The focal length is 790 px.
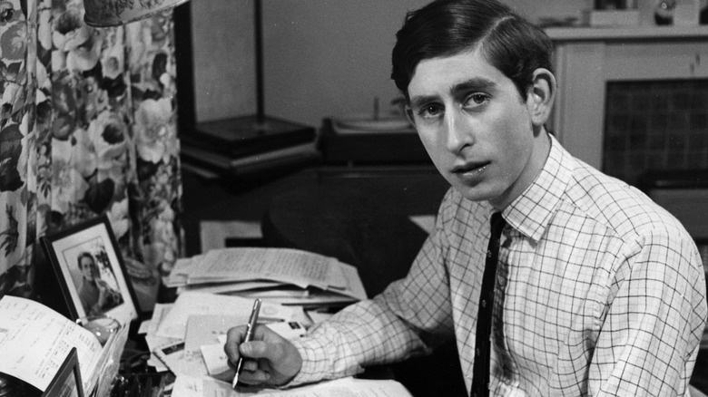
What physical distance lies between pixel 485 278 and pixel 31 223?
70cm

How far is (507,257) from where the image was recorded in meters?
1.07

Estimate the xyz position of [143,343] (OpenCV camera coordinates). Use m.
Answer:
(-0.33, 0.22, 1.22)

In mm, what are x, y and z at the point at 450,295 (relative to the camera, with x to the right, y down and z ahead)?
(151, 153, 1229)

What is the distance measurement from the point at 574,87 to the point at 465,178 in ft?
8.99

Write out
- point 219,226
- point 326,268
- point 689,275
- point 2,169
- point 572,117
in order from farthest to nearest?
point 572,117
point 219,226
point 326,268
point 2,169
point 689,275

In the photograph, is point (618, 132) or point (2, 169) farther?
point (618, 132)

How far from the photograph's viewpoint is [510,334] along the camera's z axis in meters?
1.07

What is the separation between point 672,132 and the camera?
358 cm

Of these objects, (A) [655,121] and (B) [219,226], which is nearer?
(B) [219,226]

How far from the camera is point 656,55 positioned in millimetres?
3502

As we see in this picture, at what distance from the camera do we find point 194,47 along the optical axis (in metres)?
2.72

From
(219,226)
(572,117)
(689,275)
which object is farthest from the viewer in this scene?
(572,117)

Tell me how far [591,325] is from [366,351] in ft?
1.15

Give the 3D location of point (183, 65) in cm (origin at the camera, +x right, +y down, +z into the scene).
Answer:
(-59, -46, 274)

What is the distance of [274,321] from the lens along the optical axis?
1248mm

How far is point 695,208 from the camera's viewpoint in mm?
3121

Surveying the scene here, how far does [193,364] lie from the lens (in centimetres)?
110

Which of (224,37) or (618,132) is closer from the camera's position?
(224,37)

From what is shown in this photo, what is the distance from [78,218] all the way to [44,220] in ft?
0.58

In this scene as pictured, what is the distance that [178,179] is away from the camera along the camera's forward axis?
183 centimetres

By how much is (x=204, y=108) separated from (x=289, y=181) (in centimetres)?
45

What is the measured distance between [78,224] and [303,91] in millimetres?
2201
